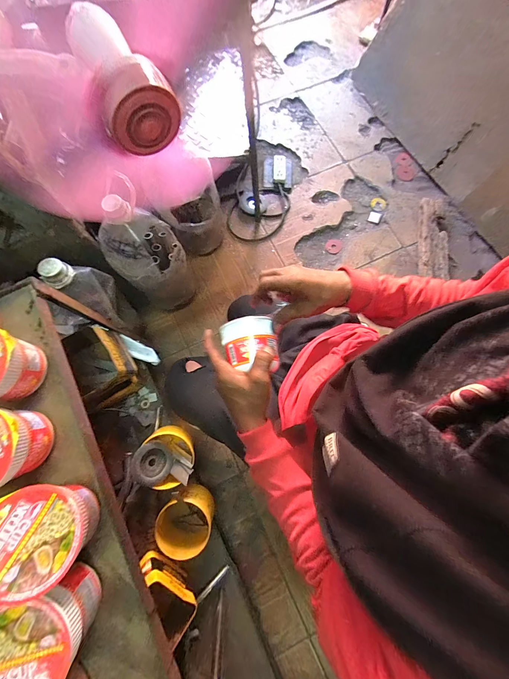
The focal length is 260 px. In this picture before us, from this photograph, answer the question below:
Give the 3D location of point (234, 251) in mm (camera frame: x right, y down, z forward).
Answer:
(-67, -295, 882)

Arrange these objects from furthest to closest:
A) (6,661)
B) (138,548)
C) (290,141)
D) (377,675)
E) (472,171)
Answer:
(290,141)
(472,171)
(138,548)
(6,661)
(377,675)

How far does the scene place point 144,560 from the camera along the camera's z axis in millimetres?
522

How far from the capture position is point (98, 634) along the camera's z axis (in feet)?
0.99

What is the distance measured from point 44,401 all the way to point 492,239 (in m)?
1.18

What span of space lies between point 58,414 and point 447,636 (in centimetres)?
41.6

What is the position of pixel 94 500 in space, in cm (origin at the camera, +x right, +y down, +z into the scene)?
(-19.1, 19.2, 31.5)

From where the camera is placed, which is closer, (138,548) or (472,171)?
(138,548)

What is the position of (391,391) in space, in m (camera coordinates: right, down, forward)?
(0.129, 0.049, 0.247)

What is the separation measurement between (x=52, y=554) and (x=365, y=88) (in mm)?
1434

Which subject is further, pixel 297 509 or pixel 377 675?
pixel 297 509

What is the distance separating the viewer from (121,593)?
31.7cm

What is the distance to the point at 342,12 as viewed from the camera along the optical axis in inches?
39.82

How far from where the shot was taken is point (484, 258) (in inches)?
32.79

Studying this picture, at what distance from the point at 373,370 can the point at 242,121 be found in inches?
29.84

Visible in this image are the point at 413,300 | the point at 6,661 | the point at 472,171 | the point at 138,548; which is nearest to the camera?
the point at 6,661

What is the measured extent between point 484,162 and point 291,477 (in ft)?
3.32

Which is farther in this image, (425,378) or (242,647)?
(242,647)

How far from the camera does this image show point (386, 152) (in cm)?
93.7

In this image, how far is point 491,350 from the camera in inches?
7.32

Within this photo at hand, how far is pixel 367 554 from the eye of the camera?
17.2 cm

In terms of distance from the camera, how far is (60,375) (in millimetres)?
361

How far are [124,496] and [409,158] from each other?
51.25 inches
